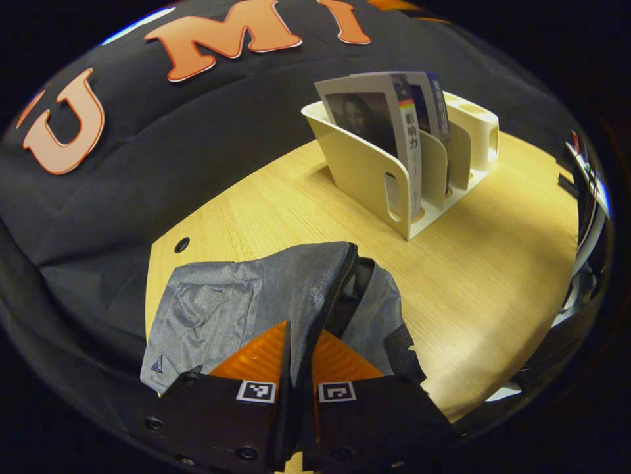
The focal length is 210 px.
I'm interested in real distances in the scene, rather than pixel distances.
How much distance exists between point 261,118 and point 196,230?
0.410 metres

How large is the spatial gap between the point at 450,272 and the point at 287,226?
302mm

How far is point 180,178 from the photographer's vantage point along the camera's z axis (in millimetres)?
491

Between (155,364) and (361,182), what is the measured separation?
476mm

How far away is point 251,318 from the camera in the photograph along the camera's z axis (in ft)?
0.832

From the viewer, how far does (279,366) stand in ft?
0.267

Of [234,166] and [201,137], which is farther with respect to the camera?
[234,166]

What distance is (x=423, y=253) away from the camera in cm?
27.8

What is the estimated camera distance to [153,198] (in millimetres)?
476

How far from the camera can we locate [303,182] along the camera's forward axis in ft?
1.639

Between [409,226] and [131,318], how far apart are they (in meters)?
0.972

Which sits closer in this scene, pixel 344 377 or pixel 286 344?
pixel 344 377

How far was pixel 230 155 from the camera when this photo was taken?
0.537 meters

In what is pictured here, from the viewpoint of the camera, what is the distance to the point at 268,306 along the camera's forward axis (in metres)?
0.257

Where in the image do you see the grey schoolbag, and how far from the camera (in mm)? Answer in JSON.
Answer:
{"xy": [242, 303], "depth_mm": 275}

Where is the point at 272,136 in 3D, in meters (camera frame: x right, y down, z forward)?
(-0.123, -0.350, 0.567)

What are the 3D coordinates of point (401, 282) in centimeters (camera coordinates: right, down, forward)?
(11.6, 6.8, 25.9)

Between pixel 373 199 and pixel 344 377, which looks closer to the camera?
pixel 344 377

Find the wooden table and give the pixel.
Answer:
(485, 276)
